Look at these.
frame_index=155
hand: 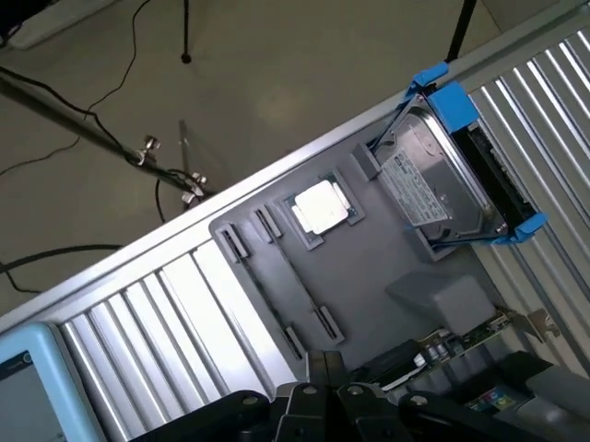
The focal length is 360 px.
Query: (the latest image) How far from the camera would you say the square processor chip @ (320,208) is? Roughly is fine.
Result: 343 mm.
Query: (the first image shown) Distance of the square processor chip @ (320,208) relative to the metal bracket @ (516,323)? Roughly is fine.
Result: 181 mm.
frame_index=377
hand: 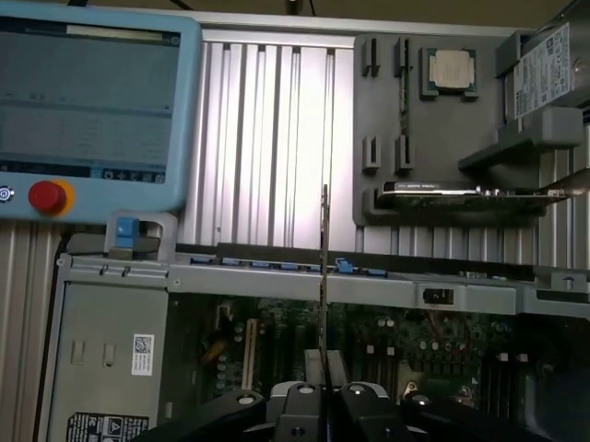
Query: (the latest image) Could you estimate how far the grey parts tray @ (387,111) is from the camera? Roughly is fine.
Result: 403 mm.
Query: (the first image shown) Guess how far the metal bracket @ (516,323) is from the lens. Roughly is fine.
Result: 249 mm.
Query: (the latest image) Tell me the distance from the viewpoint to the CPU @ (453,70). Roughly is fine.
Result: 393 mm.
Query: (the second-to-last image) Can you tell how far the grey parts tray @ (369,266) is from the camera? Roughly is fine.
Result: 352 mm.
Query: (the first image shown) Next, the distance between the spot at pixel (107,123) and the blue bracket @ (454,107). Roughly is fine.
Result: 1328 mm.
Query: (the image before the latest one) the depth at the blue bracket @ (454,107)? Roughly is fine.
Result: 208 mm.
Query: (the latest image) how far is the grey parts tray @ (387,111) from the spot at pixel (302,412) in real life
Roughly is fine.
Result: 369 mm.
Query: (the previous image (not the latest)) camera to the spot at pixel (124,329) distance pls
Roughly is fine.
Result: 357 mm.
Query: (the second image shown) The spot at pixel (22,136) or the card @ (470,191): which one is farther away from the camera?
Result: The spot at pixel (22,136).
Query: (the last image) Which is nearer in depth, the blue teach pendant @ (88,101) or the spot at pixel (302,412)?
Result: The spot at pixel (302,412).
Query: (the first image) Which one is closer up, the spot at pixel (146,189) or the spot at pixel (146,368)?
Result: The spot at pixel (146,368).
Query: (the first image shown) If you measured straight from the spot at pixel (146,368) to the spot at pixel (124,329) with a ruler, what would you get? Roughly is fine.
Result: 44 mm.
